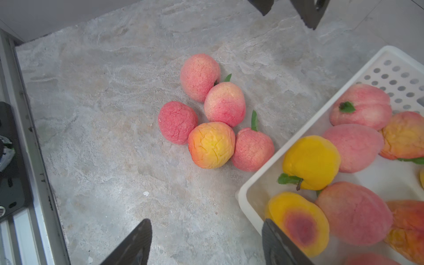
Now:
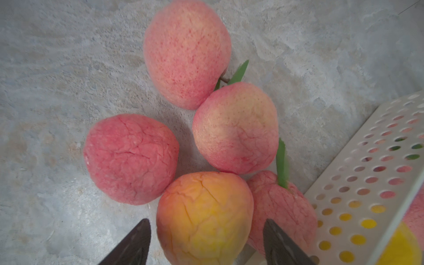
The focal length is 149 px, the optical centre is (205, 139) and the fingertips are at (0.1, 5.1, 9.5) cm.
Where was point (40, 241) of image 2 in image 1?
[135, 167]
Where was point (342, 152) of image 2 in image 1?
[309, 121]
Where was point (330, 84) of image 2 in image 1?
[296, 81]
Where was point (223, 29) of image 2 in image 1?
[213, 61]
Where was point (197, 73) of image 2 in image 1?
[203, 80]
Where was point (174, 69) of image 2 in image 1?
[193, 80]
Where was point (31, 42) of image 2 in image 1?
[132, 84]
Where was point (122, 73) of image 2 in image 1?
[169, 91]
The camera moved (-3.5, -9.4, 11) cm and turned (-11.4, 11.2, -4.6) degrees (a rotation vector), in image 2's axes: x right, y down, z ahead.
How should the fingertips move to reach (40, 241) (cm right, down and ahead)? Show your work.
Same point in image 1: (135, 167)
Lens distortion: small
With the camera's turn undone = (135, 167) rotated by (11.4, -11.2, 4.6) degrees = (96, 131)
Parallax in y = 131 − 241 = -110 px
Pixels from centre = 131 − 139 = -8 px
Depth = (focal length × move down − pixels from centre × move ahead) / parallax = (149 × (-9.4) − (-8) × 11) / (-110) = (-1400.6 − (-88)) / (-110) = -1312.6 / (-110) = 11.9 cm
Right of the camera ≈ -13.3 cm
Down from the camera ≈ 7.6 cm
Offset = (right, down, depth) − fingertips = (-13.3, 7.6, 11.9) − (0.1, 5.1, 9.5) = (-13.4, 2.5, 2.4) cm
If I closed now, would that point be between the fingertips? no
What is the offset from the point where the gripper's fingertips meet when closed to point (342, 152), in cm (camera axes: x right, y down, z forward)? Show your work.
Same point in image 1: (309, 121)
Lens distortion: small
With the camera's turn undone = (309, 121) rotated by (11.4, -11.2, 4.6) degrees = (275, 100)
Parallax in x = 275 − 342 = -67 px
Pixels from centre = 275 − 205 = 70 px
Depth = (focal length × move right − pixels from centre × move ahead) / parallax = (149 × (-3.5) − 70 × 11) / (-67) = (-521.5 − 770) / (-67) = -1291.5 / (-67) = 19.3 cm
Right of the camera ≈ 17.8 cm
Down from the camera ≈ 1.5 cm
Offset = (right, down, depth) − fingertips = (17.8, 1.5, 19.3) − (0.1, 5.1, 9.5) = (17.7, -3.6, 9.8) cm
If I closed now, would that point be between the fingertips? no
